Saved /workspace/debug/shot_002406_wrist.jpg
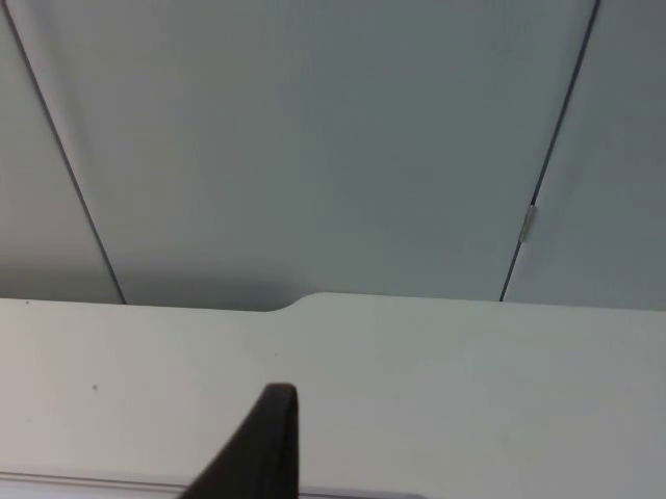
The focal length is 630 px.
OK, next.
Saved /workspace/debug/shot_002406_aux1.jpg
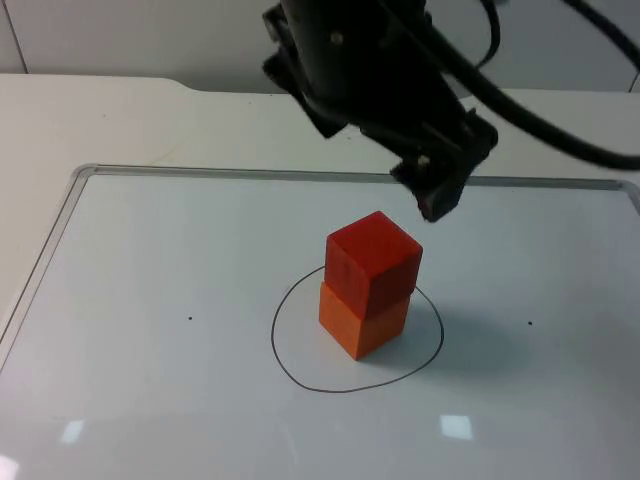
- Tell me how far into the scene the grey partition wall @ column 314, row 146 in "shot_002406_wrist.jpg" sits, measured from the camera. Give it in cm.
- Around 53.4 cm
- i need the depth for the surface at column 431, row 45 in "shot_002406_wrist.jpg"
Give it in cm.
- Around 45.5 cm
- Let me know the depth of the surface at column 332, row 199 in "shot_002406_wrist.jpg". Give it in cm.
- Around 57.8 cm
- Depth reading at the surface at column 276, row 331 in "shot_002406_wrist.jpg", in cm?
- Around 63.7 cm
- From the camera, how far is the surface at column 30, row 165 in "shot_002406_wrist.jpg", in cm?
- Around 58.1 cm
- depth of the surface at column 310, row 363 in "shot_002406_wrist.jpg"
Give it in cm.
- Around 61.0 cm
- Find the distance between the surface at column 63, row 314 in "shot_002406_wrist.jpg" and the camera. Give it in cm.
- Around 65.7 cm
